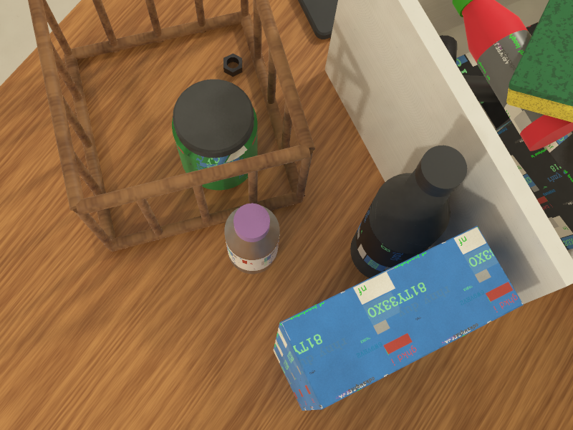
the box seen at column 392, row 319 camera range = 16.9in
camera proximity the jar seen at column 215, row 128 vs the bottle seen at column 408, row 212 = the bottle
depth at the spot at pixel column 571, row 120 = 19.5in
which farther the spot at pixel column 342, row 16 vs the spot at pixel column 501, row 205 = the spot at pixel column 342, row 16
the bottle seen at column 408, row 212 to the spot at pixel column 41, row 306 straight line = 14.1in
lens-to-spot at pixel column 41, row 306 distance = 24.5in
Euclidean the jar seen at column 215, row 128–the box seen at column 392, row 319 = 9.5in
